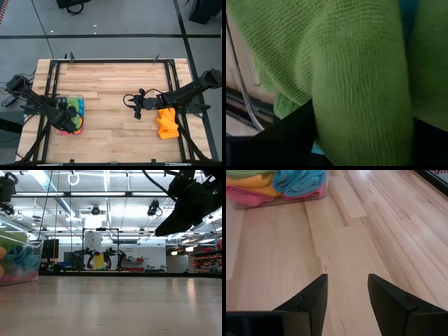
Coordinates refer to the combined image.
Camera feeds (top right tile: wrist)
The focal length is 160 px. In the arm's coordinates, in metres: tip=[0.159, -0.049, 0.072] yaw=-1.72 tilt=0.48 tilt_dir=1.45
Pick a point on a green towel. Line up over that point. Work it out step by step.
Green towel: pixel (361, 79)
Where the gripper would land: (347, 107)
Offset right in the picture: about 0.016 m
Offset up in the picture: about 0.032 m
Picture right, in the arm's axes = (cos(yaw), sin(yaw)) = (cos(-1.72), sin(-1.72)) = (-0.149, -0.989)
Picture up, in the arm's axes = (-sin(yaw), cos(yaw)) = (0.989, -0.149)
Move = offset right * picture right + offset up * picture up = 0.016 * (-0.149, -0.989) + 0.032 * (0.989, -0.149) = (0.029, -0.021) m
Target = tip + move = (0.159, -0.049) + (0.029, -0.021) = (0.188, -0.070) m
Length of the move = sqrt(0.029^2 + (-0.021)^2) = 0.036 m
Lined up before moving (within 0.02 m)? 0.036 >= 0.02, so no
